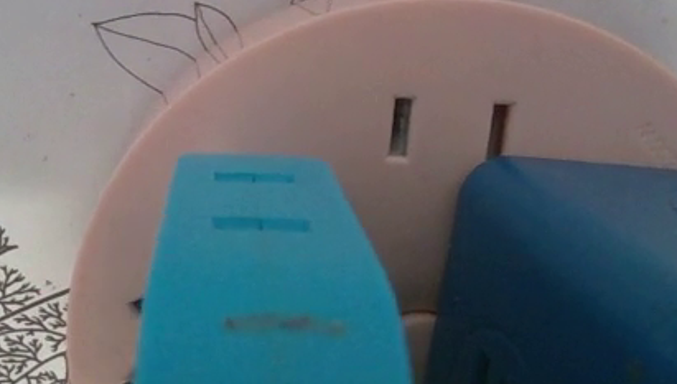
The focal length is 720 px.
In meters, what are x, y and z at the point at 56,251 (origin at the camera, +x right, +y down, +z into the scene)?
(-0.051, 0.011, 0.124)

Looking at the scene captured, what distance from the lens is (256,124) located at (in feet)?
0.36

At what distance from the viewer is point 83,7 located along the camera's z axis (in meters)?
0.11

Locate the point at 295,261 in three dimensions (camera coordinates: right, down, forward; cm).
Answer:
(-0.4, 0.6, 6.8)

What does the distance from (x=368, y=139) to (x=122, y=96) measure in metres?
0.04

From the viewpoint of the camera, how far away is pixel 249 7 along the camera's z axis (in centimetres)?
11.6

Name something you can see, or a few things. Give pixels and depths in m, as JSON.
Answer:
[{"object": "dark blue cube socket", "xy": [671, 360], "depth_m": 0.067}, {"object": "light blue plug", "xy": [269, 376], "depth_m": 0.053}, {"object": "round pink socket", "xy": [419, 119], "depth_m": 0.110}]

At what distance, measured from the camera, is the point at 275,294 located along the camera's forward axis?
6.2 cm

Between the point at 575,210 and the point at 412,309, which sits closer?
the point at 575,210

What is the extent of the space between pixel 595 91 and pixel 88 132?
0.08 meters

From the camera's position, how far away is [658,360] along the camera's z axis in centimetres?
6.8

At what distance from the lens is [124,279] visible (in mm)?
117

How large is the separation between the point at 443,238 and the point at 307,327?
61mm

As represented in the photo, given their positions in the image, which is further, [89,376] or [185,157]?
[89,376]

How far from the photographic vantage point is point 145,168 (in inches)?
4.43

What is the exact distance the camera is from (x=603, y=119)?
11.5 centimetres

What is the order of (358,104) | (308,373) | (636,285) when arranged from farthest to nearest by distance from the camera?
(358,104) > (636,285) > (308,373)
